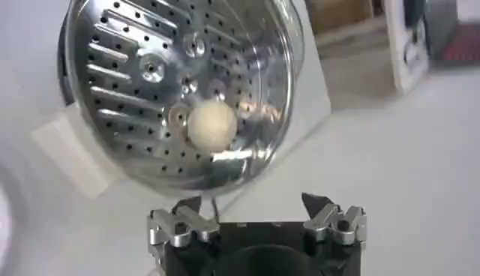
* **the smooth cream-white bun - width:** 6.9 cm.
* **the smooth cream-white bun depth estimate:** 33.3 cm.
